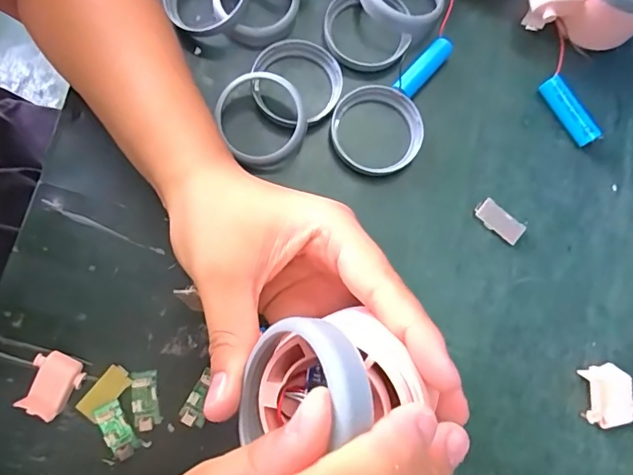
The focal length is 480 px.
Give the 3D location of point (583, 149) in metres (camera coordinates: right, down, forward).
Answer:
(0.175, -0.058, 0.331)

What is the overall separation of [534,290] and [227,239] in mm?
210

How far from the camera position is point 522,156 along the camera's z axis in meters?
0.329

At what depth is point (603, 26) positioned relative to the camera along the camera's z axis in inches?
13.03

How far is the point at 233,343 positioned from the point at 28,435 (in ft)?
0.572

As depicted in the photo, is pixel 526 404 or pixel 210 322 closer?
pixel 210 322

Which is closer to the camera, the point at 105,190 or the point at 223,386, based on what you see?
the point at 223,386

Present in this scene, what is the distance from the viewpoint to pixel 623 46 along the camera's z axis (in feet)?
1.132

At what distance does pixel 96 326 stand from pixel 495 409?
239mm

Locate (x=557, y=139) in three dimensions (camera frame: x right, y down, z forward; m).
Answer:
(0.160, -0.066, 0.333)

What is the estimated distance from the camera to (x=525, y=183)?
325mm

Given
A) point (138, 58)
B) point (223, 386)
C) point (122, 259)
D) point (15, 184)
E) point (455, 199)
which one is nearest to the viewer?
point (223, 386)

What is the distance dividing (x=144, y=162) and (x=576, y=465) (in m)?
0.294

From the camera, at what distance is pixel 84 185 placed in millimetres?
295

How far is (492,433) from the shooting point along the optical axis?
0.945 ft

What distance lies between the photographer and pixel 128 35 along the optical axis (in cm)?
25.0

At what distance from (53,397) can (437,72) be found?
312 mm

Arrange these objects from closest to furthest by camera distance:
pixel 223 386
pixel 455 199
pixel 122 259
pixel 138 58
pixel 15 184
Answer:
pixel 223 386
pixel 138 58
pixel 122 259
pixel 455 199
pixel 15 184

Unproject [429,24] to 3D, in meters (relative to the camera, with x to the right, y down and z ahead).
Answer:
(0.073, -0.139, 0.322)

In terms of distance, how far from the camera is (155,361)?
277 millimetres

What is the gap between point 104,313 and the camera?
28.1cm

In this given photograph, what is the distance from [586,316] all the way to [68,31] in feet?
1.127

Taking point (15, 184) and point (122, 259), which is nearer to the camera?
point (122, 259)
